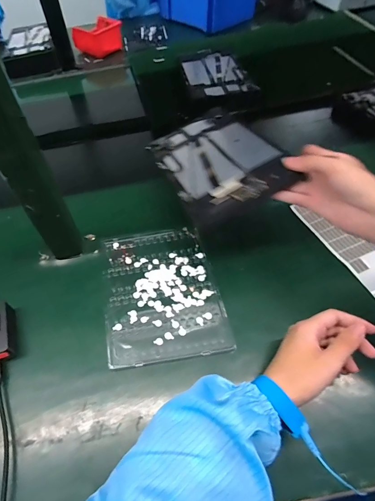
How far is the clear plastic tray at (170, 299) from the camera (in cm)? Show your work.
Endpoints: (151, 232), (173, 360)
True span ≈ 19.4 cm
Span in the image = √((173 - 151)² + (360 - 232)²) = 130 px
Focal length ≈ 300 px
Distance from the camera = focal length · true span / span in the image = 300 · 19.4 / 130 = 44.8 cm
